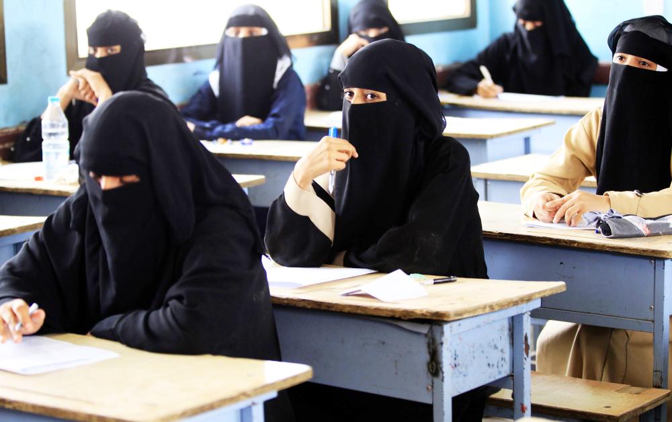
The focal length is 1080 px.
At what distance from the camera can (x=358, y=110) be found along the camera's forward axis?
9.29 ft

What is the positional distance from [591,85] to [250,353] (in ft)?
18.5

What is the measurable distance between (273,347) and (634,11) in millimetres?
5868

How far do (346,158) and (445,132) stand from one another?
2.35 metres

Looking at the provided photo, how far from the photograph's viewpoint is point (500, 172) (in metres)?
4.23

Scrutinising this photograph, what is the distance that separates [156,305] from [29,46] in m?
2.93

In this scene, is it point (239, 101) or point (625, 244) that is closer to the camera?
point (625, 244)

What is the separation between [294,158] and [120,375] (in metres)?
2.76

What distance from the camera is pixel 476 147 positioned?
5152mm

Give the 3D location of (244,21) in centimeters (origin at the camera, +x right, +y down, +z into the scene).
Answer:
(-48, -100, 567)

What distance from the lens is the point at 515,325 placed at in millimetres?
2436

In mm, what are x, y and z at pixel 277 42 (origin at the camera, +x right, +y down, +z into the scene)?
(-313, -896, 5730)

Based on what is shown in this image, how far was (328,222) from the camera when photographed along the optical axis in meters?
2.88

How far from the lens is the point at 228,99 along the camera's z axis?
5.75 m

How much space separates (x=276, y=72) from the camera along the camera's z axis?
5.76 metres

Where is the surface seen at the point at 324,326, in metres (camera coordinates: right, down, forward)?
(-0.03, 0.27, 2.49)

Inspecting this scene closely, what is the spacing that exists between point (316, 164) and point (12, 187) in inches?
66.3

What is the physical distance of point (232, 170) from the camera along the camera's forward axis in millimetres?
4953

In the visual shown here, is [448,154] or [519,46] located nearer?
[448,154]

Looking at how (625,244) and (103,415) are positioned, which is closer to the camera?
(103,415)

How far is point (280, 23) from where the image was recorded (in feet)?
21.1

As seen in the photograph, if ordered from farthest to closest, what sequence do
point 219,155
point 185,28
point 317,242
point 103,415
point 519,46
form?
1. point 519,46
2. point 185,28
3. point 219,155
4. point 317,242
5. point 103,415

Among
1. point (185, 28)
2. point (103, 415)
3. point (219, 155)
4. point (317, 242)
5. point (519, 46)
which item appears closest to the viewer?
point (103, 415)
